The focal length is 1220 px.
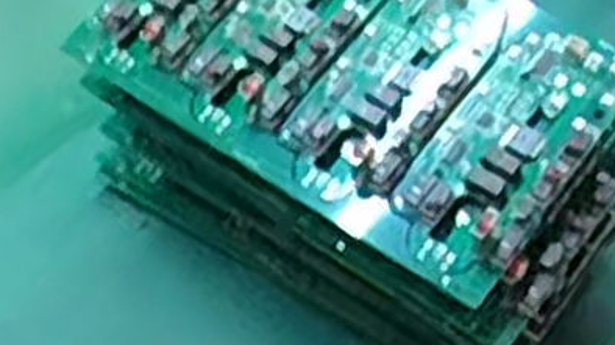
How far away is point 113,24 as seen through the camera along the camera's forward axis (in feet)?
1.526

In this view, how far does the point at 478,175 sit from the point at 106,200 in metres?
0.177

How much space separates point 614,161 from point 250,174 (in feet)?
0.416

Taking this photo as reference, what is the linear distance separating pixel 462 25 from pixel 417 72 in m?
0.027

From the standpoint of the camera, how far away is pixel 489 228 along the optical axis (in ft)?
1.303

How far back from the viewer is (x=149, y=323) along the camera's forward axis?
483 millimetres

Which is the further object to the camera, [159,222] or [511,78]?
[159,222]

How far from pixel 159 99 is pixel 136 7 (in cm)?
4.2

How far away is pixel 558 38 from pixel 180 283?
0.584 ft

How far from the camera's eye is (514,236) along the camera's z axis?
1.306ft

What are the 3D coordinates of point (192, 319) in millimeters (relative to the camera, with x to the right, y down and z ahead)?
(-46, 58, 486)

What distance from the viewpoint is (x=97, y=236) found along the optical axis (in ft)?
1.669

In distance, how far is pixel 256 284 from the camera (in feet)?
1.593

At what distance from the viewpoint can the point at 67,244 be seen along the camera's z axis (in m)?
0.508

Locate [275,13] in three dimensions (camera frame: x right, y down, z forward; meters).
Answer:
(-0.012, -0.060, 0.458)

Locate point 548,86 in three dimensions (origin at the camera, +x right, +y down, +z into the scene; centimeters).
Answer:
(8.3, -3.0, 42.8)

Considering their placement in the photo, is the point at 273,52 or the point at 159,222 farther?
the point at 159,222

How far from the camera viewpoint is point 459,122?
1.391 feet

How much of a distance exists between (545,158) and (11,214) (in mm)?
234

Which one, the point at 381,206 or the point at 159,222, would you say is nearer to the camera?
the point at 381,206

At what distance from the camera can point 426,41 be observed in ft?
1.458
